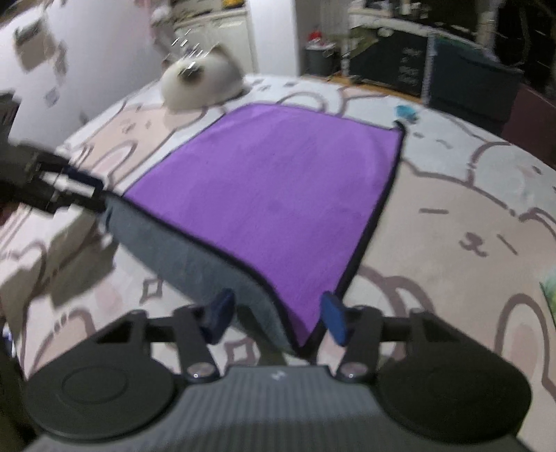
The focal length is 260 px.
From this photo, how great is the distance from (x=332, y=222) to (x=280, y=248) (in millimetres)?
57

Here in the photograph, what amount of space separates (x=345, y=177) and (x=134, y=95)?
28.15 inches

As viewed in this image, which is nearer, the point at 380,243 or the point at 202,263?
the point at 202,263

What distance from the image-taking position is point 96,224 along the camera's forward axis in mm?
277

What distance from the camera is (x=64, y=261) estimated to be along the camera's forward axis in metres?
0.244

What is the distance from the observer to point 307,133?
0.340m

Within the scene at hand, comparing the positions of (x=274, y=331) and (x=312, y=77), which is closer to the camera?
(x=274, y=331)

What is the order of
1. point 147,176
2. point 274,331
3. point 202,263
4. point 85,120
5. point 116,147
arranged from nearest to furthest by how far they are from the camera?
point 274,331
point 202,263
point 147,176
point 116,147
point 85,120

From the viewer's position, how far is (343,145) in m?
0.315

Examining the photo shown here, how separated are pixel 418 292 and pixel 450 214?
111 mm

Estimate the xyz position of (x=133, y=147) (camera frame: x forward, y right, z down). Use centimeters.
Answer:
(38.8, -25.6, -15.8)

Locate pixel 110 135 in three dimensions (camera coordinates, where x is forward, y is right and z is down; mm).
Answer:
(449, -370, -222)

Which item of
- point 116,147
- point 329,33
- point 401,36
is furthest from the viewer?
point 329,33

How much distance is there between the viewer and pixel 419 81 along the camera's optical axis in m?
1.445

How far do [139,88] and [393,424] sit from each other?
129.2 cm

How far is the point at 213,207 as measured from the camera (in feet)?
0.872

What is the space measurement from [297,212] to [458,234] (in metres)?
0.171

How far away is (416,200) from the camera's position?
0.254 m

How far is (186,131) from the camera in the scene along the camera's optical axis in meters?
0.394

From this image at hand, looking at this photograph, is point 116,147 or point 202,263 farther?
point 116,147

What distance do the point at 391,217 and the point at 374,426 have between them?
23.2 centimetres

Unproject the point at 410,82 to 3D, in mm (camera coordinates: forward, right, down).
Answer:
(1497, 992, -1149)

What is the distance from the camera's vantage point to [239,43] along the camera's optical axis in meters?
1.876
